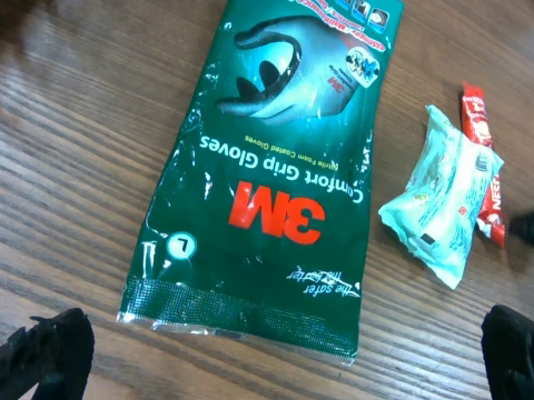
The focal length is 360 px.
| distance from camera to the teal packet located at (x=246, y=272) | 21.2 cm. |
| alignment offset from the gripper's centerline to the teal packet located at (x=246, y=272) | 2.8 cm to the left; 5.9 cm down. |
